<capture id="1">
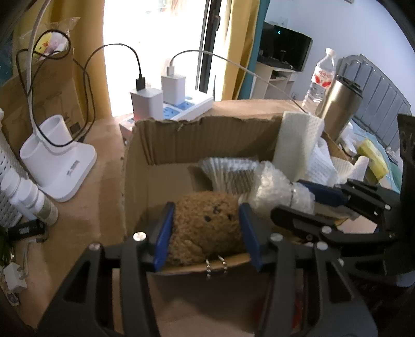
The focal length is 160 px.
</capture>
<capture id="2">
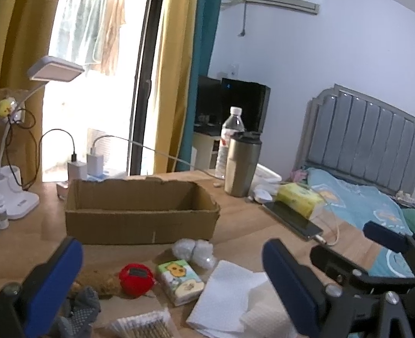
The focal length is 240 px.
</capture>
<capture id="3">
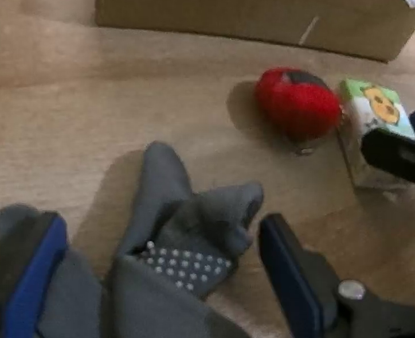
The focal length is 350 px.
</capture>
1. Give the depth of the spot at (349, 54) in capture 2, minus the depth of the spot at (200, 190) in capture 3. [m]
1.707 metres
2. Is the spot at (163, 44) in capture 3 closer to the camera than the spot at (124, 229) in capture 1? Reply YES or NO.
NO
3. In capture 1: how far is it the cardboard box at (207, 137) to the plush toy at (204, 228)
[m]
0.108 metres
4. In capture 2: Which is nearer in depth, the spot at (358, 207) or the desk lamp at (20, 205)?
The desk lamp at (20, 205)
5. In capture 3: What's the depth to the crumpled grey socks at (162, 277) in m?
0.108 metres
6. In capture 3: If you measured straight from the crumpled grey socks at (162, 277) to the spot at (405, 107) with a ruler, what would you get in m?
0.236 metres
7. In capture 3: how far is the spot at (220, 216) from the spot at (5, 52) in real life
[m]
0.149 metres
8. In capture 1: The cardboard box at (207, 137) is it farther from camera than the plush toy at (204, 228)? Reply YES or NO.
YES
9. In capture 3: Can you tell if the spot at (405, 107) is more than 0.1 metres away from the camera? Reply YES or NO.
YES
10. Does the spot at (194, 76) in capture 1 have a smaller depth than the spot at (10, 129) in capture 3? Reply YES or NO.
NO
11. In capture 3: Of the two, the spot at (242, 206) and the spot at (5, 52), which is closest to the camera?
The spot at (242, 206)
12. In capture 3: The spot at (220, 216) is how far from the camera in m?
0.112 metres
